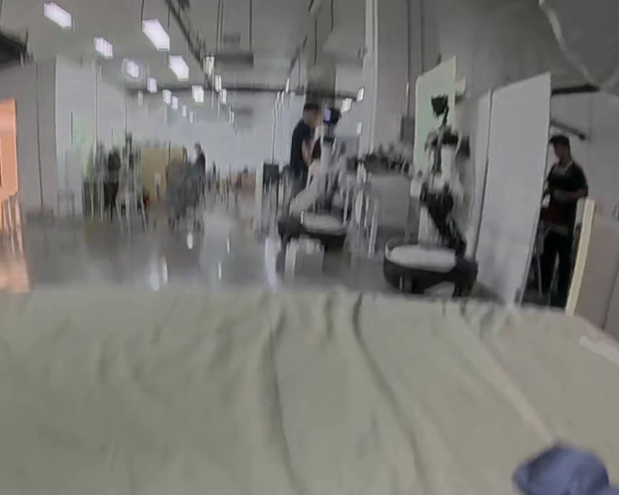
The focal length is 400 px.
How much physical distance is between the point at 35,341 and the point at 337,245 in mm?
3713

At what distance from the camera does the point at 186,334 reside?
70.1 cm

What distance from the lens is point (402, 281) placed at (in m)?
3.016

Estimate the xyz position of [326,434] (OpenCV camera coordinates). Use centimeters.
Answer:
(2.7, 22.3, 45.0)

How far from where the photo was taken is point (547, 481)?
1.283 feet

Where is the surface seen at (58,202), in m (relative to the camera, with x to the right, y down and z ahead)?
(-4.205, -1.006, 6.041)

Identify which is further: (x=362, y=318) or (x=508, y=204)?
(x=508, y=204)

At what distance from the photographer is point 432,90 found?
4221mm

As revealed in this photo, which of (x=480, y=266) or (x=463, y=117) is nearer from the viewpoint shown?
(x=480, y=266)

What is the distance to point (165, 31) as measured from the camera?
6711mm

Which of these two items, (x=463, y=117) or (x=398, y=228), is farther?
(x=398, y=228)

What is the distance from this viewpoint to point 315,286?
3.084 m

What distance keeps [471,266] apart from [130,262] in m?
2.976

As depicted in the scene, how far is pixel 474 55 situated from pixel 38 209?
8.511 metres

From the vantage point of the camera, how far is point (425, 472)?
0.398m

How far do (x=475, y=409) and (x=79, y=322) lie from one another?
29.47 inches

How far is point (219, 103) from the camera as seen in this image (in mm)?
7252

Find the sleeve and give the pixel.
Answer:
[565, 486]
